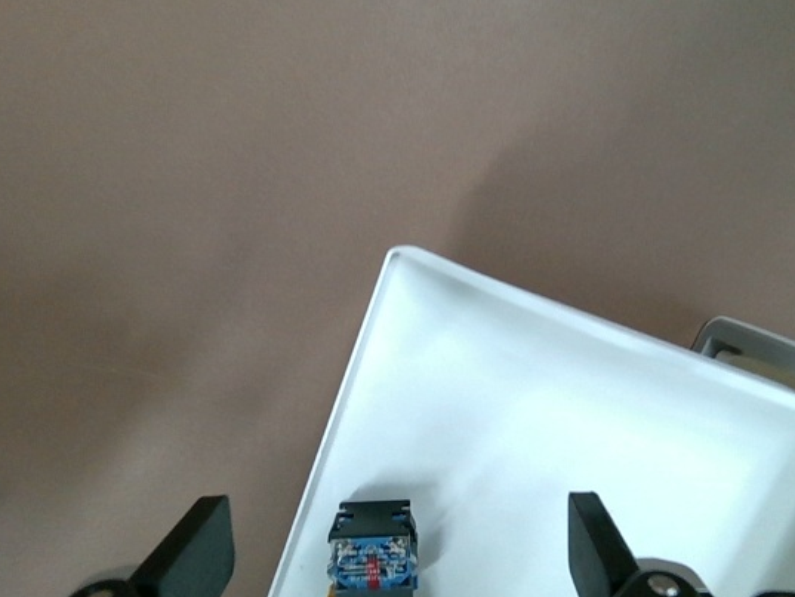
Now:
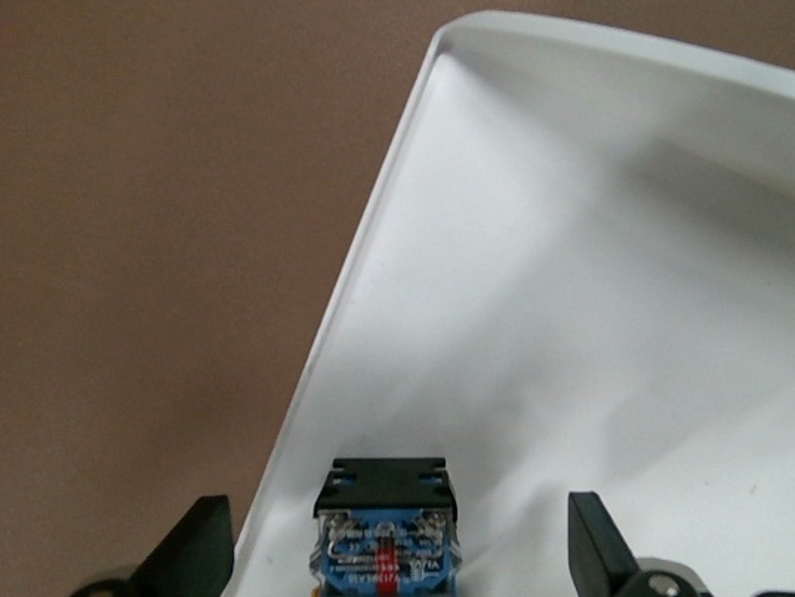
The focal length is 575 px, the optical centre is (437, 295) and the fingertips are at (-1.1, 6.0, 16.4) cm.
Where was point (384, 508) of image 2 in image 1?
[369, 536]
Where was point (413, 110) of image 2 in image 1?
[379, 292]
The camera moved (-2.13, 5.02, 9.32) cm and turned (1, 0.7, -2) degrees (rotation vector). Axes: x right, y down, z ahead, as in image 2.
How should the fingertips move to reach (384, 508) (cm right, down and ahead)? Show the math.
In image 1: (369, 536)
Lens distortion: small
Corrected for the turn = (369, 536) rotated by (-1, -0.7, 2) degrees = (353, 546)
Shift in y = 546 - 508 = 38 px
Pixels from centre = 546 - 295 = 251 px
Depth = (focal length · move down - pixels from centre · move ahead) / shift = (575 · 5.02 - 251 · 9.32) / 38 = (2886.5 - 2339.32) / 38 = 547.18 / 38 = 14.4 cm
Right of the camera = (x - centre x) · depth / focal length = (384 - 437) · 14.4 / 575 = -1.3 cm
Down from the camera = (y - centre y) · depth / focal length = (508 - 295) · 14.4 / 575 = 5.3 cm
From the fingertips = (right, down, depth) - fingertips = (-1.3, 5.3, 14.4) - (-1.1, 6.0, 16.4) = (-0.2, -0.7, -2.0) cm
Between the fingers? yes
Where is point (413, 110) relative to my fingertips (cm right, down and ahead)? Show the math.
In image 1: (379, 292)
Lens distortion: small
Corrected for the turn = (379, 292) rotated by (-1, -0.7, 2) degrees = (372, 300)
Shift in y = 300 - 110 = 190 px
Pixels from centre = 300 - 295 = 5 px
Depth = (focal length · move down - pixels from centre · move ahead) / shift = (575 · 5.02 - 5 · 9.32) / 190 = (2886.5 - 46.6) / 190 = 2839.9 / 190 = 14.9 cm
Right of the camera = (x - centre x) · depth / focal length = (413 - 437) · 14.9 / 575 = -0.6 cm
Down from the camera = (y - centre y) · depth / focal length = (110 - 295) · 14.9 / 575 = -4.8 cm
From the fingertips = (right, down, depth) - fingertips = (-0.6, -4.8, 14.9) - (-1.1, 6.0, 16.4) = (0.5, -10.8, -1.5) cm
Between the fingers? no
